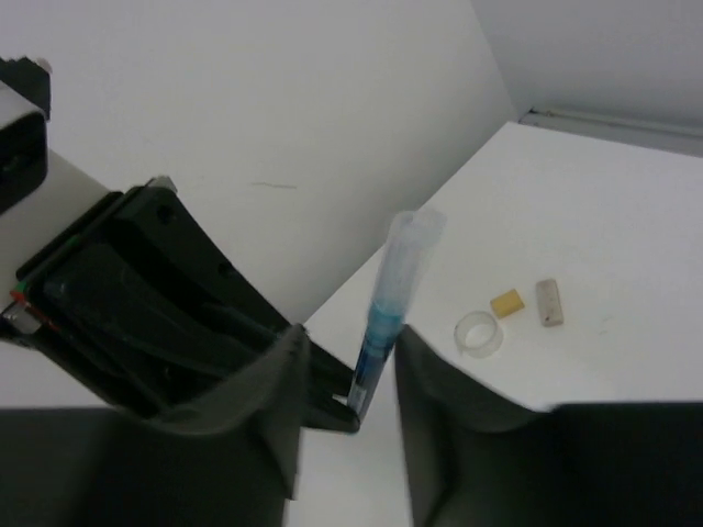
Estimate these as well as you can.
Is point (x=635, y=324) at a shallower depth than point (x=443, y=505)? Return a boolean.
false
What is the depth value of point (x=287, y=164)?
665 mm
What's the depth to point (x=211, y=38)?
554 mm
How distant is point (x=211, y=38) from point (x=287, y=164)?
194 mm
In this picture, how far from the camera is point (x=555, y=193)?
554 mm
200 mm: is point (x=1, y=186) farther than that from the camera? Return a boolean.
false
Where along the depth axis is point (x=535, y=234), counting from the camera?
532 mm
